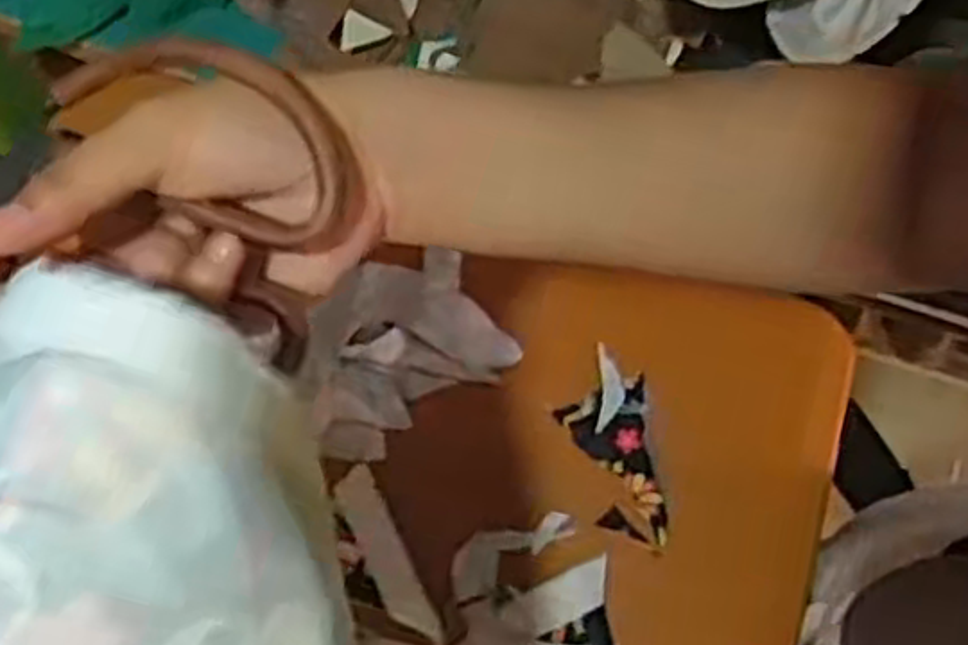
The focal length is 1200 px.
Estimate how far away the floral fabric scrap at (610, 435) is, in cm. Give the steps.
Edges: (601, 346), (636, 543)
True span ≈ 10.1 cm
Apparent span = √((636 − 601)² + (543 − 346)²) = 200 px
Distance from the camera = focal length × true span ÷ apparent span = 1200 × 10.1 ÷ 200 = 60.6 cm
